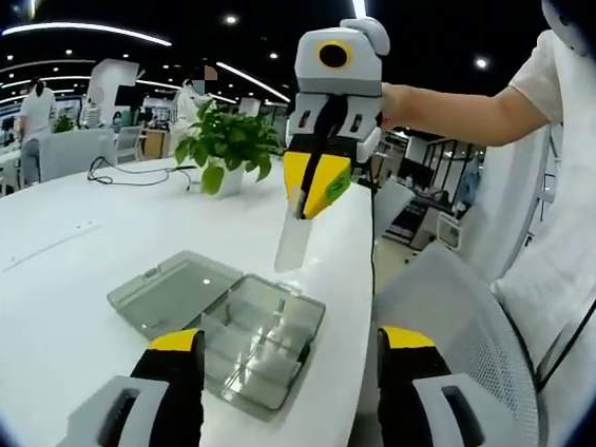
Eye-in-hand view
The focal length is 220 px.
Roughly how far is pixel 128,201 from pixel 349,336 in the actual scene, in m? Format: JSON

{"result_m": 0.636}

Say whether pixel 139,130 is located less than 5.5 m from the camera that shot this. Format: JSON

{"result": true}

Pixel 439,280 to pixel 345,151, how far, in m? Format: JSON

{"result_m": 0.256}

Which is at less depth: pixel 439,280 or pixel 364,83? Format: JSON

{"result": "pixel 364,83"}

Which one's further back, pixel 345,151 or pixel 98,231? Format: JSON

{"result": "pixel 98,231"}

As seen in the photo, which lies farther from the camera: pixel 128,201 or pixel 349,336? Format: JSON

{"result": "pixel 128,201"}

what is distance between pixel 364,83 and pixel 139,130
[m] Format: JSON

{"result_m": 3.239}

